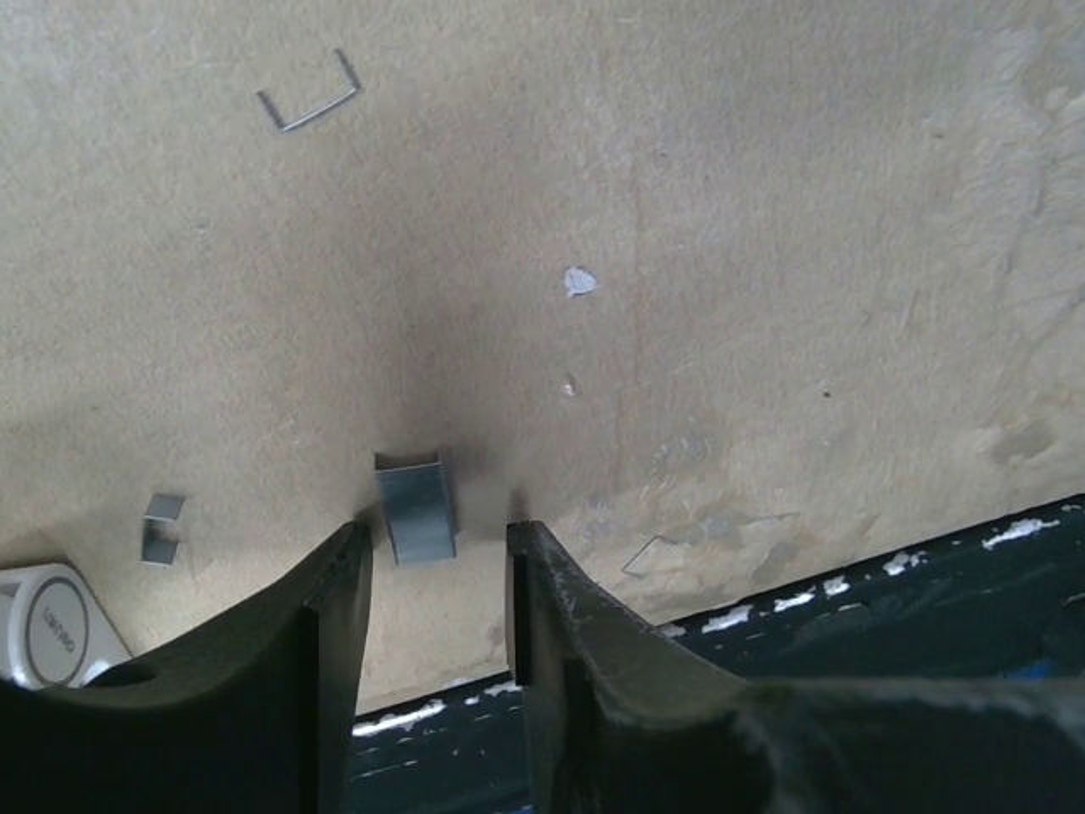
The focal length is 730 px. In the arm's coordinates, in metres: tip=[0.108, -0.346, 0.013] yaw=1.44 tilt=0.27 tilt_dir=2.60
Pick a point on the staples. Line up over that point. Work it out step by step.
Staples: at (416, 509)
Going straight down, the gripper lands at: (446, 528)
Gap right in the picture ≈ -0.006 m
Gap up in the picture ≈ 0.006 m
Picture right, in the arm's axes = (cos(yaw), sin(yaw)) = (cos(1.44), sin(1.44)) = (0.130, 0.991)
Picture up, in the arm's axes = (-sin(yaw), cos(yaw)) = (-0.991, 0.130)
Move = gap right * picture right + gap up * picture up = -0.006 * (0.130, 0.991) + 0.006 * (-0.991, 0.130) = (-0.007, -0.005) m
Goal = tip + move = (0.108, -0.346) + (-0.007, -0.005) = (0.101, -0.351) m
Distance to move = sqrt((-0.007)^2 + (-0.005)^2) = 0.009 m
Lined up already (within 0.02 m)? 0.009 < 0.02, so yes
